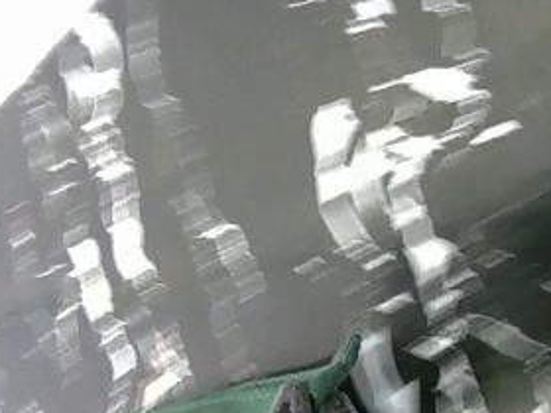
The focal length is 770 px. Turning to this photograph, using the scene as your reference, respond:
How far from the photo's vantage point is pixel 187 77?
230mm

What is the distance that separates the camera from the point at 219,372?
232mm

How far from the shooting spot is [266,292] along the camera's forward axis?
0.693 feet

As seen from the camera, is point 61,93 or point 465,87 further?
point 61,93

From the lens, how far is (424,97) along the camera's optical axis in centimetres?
16.5

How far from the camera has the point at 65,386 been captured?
1.045 ft

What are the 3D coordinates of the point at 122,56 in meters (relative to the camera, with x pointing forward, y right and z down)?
(0.256, -0.048, -0.047)

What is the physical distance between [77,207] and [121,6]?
3.05 inches

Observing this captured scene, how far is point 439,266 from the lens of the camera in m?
0.17

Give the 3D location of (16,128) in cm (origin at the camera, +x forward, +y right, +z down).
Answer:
(32.5, -10.4, -3.0)

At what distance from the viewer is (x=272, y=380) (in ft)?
0.69

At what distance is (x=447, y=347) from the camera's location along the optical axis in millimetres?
165

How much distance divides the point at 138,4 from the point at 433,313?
13.8 cm

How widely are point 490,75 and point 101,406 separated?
0.21 m

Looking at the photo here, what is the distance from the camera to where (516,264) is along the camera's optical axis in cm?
15.0

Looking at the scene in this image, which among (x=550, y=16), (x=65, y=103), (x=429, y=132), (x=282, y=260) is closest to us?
(x=550, y=16)

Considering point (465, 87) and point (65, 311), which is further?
point (65, 311)

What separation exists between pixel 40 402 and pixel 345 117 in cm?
22.6

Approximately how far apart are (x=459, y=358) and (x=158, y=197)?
121 millimetres

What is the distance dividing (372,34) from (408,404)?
8.4cm

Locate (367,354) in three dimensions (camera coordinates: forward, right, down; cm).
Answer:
(18.4, 2.2, 3.6)

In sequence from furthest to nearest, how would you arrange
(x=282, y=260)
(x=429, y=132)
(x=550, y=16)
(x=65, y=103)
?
(x=65, y=103) > (x=282, y=260) > (x=429, y=132) > (x=550, y=16)

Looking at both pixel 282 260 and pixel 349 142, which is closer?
pixel 349 142
